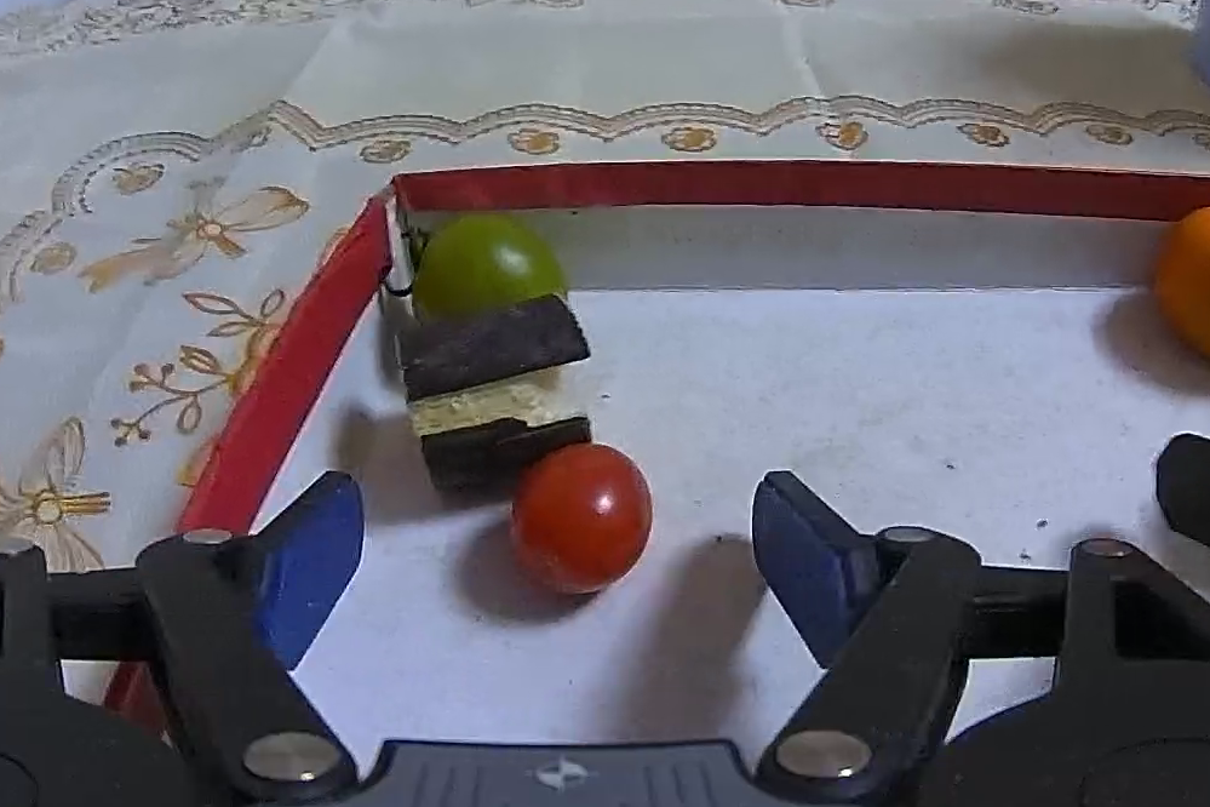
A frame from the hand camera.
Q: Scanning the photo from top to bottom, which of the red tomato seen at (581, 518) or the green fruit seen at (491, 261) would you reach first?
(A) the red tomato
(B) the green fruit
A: (B) the green fruit
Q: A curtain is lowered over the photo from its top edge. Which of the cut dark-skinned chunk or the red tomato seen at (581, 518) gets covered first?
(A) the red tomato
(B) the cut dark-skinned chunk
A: (B) the cut dark-skinned chunk
